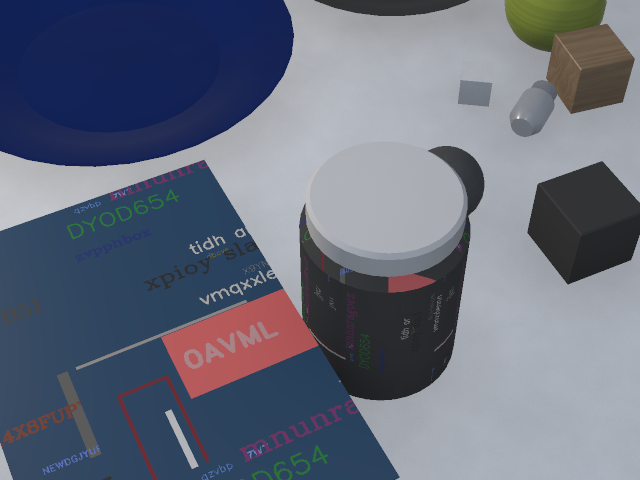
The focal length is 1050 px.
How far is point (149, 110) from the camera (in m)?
0.652
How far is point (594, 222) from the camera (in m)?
0.539
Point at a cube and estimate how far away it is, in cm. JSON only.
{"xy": [475, 83], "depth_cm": 64.6}
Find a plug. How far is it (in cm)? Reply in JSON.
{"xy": [533, 109], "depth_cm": 62.5}
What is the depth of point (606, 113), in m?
0.653
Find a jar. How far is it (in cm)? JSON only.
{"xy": [384, 266], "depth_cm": 43.8}
